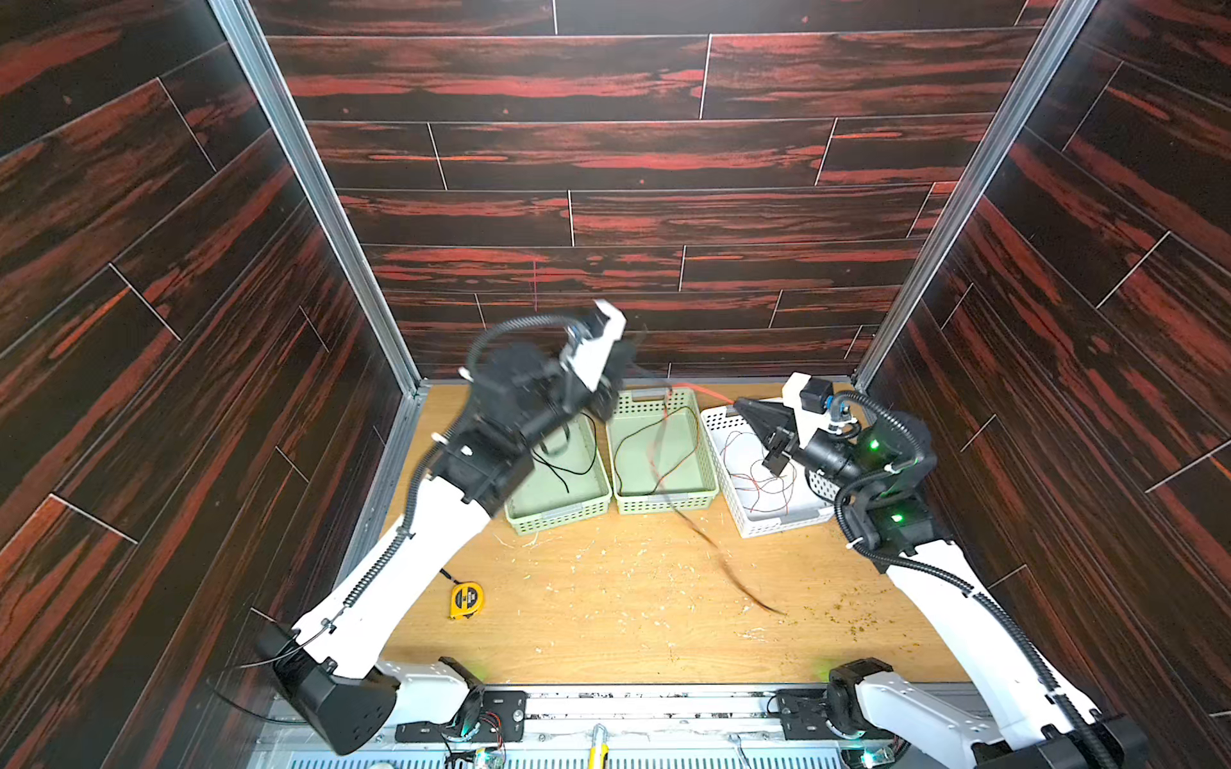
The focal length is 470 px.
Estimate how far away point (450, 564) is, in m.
0.472
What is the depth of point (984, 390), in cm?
84.0
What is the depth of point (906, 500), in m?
0.565
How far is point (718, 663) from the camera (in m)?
0.808
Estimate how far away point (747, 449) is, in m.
1.069
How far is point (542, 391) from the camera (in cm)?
47.5
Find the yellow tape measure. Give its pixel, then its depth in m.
(466, 598), 0.859 m
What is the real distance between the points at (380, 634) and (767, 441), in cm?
49.7
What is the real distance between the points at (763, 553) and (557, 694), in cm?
46.0
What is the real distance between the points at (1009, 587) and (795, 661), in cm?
38.5
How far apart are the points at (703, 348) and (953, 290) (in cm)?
51.9
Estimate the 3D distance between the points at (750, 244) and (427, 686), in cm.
92.4
